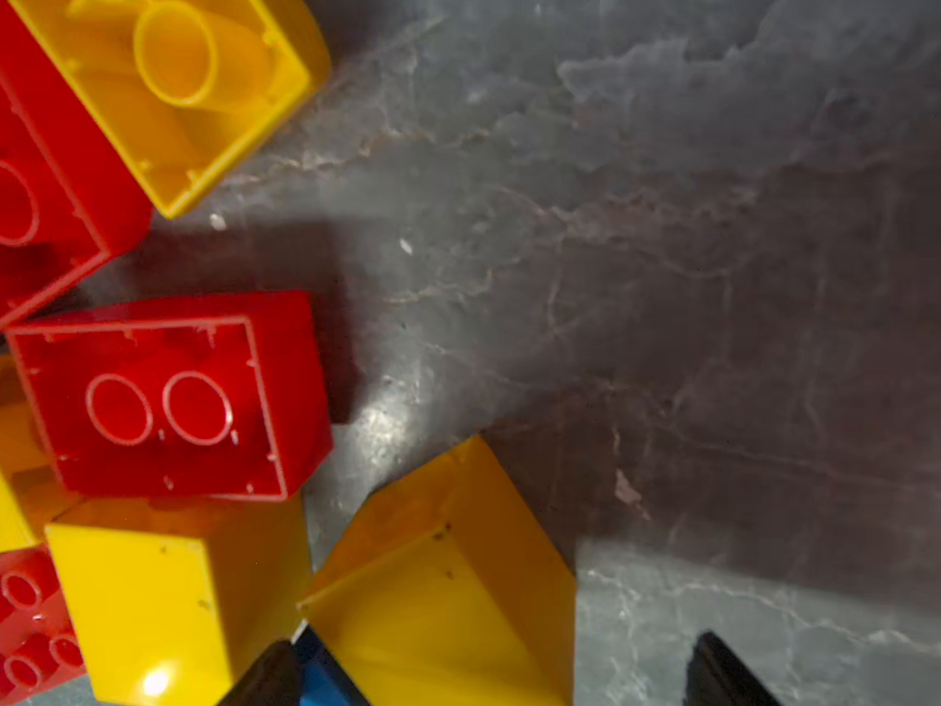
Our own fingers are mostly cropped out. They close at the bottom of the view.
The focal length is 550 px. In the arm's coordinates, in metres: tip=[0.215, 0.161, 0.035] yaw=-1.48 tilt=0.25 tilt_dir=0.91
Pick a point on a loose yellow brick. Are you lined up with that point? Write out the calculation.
Loose yellow brick: at (443, 605)
Where the gripper would land: (492, 678)
Offset right in the image ≈ -0.008 m
Offset up in the image ≈ 0.015 m
Image right, in the arm's axes = (cos(yaw), sin(yaw)) = (cos(-1.48), sin(-1.48)) = (0.091, -0.996)
Image up, in the arm's axes = (-sin(yaw), cos(yaw)) = (0.996, 0.091)
Move = offset right * image right + offset up * image up = -0.008 * (0.091, -0.996) + 0.015 * (0.996, 0.091) = (0.014, 0.009) m
Goal = tip + move = (0.215, 0.161) + (0.014, 0.009) = (0.229, 0.170) m
Length of the move = sqrt(0.014^2 + 0.009^2) = 0.017 m
Lined up (within 0.02 m)? 0.017 < 0.02, so yes
